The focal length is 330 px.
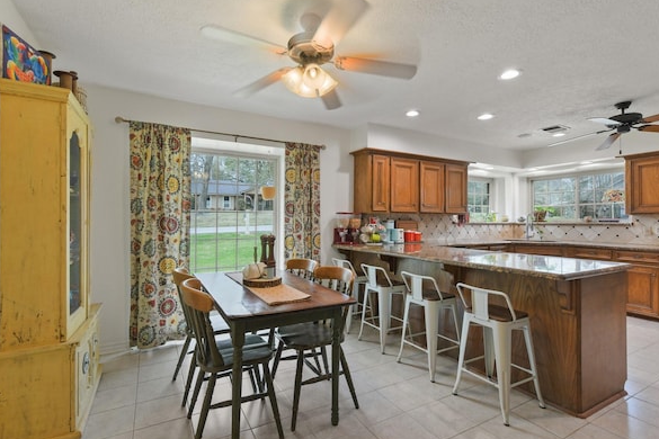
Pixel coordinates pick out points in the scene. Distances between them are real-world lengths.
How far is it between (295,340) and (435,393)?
113cm

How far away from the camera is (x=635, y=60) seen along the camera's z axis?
2.63m

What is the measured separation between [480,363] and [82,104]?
12.0ft

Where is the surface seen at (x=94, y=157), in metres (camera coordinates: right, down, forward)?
(-2.22, -0.59, 3.07)

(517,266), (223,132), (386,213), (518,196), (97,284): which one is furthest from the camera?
(518,196)

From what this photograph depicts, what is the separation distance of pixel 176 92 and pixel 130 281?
6.32 ft

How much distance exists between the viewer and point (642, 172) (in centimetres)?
454

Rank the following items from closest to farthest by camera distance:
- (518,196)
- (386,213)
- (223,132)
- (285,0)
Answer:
(285,0)
(223,132)
(386,213)
(518,196)

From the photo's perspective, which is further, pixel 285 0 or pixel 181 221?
pixel 181 221

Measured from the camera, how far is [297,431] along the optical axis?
6.45 feet

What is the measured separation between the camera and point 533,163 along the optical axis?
19.3ft

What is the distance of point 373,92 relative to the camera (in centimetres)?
331

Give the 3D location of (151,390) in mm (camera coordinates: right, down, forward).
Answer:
(-1353, 1297, 2453)

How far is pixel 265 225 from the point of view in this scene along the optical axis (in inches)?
166

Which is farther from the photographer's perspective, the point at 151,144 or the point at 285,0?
the point at 151,144

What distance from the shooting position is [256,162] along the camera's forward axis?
4.20 m

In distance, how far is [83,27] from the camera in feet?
7.14

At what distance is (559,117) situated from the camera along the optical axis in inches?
161

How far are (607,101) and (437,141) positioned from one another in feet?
6.44

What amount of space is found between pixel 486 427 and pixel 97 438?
2.33 m

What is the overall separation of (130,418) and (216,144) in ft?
9.08

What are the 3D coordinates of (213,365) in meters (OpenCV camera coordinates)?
(-0.64, 0.81, 1.79)
